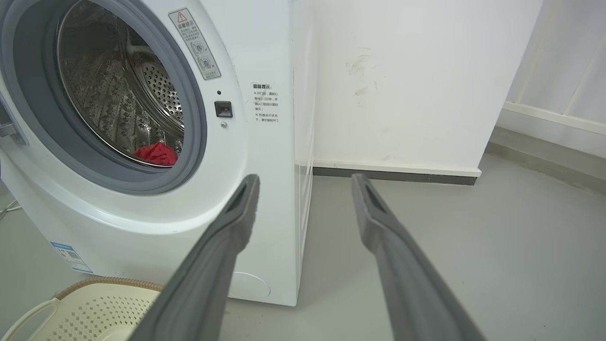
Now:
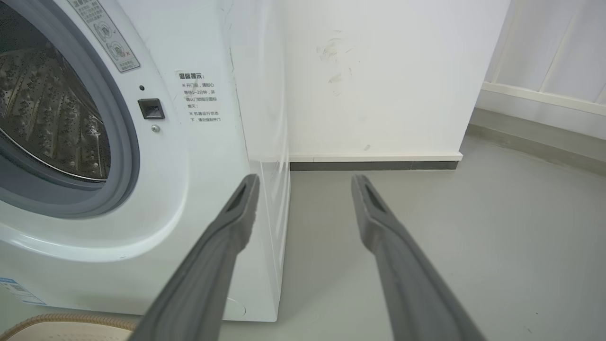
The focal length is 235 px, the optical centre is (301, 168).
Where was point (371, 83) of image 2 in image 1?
[395, 97]
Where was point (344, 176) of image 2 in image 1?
hidden
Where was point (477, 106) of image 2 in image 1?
[499, 125]
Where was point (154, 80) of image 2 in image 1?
[230, 87]
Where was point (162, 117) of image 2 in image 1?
[230, 116]
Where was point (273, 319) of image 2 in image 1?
[293, 304]
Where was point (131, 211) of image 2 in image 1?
[188, 192]
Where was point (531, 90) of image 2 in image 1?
[555, 113]
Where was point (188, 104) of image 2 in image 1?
[256, 107]
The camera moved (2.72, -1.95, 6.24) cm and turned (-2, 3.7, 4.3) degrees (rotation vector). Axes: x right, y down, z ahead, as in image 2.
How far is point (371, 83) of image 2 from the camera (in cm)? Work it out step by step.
Same point in image 1: (395, 97)
Lens distortion: small
Without the rotation = (395, 97) rotated by (2, -3.7, -4.3) degrees = (373, 83)
Disparity in x = 373 - 371 = 2 px, too small to triangulate
Depth ≈ 80.0 cm
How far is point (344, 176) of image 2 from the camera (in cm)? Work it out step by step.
Same point in image 1: hidden, so can't triangulate
Depth ≈ 95.8 cm
